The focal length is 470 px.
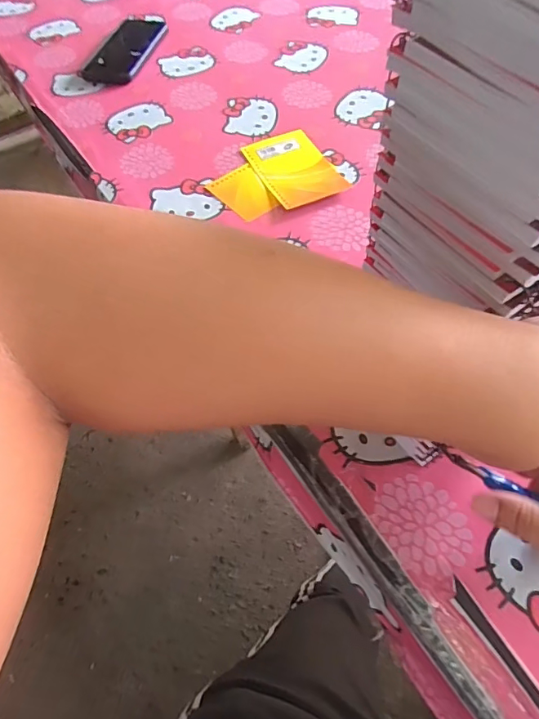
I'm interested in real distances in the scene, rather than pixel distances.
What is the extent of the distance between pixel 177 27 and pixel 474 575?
0.830 m

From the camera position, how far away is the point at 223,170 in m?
0.538

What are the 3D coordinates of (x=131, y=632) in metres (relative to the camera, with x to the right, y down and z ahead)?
(-0.313, 0.617, 1.056)

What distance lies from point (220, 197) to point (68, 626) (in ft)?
3.396

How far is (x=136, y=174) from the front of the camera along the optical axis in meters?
0.541

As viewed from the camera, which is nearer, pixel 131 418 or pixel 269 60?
pixel 131 418

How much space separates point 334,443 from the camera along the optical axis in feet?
1.160

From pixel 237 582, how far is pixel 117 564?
0.980ft

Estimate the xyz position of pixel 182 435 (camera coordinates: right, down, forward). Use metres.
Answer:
(-0.245, 0.212, 1.314)

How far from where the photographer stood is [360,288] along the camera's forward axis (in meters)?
0.150

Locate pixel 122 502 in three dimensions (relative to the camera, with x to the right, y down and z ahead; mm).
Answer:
(-378, 370, 1206)

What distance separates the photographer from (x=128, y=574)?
1.127 metres

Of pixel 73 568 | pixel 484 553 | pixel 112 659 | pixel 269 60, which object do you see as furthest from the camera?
pixel 73 568

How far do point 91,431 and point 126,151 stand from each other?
0.915m

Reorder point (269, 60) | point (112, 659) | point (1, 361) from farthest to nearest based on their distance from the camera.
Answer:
point (112, 659), point (269, 60), point (1, 361)

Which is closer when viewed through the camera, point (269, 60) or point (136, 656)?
point (269, 60)

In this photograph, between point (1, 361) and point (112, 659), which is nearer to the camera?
point (1, 361)

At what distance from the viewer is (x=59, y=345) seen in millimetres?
126

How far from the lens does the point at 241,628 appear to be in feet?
3.413

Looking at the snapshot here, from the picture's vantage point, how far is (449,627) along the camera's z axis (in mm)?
287

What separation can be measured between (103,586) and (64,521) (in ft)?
0.627

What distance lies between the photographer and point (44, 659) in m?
1.015

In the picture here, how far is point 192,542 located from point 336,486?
0.916 metres
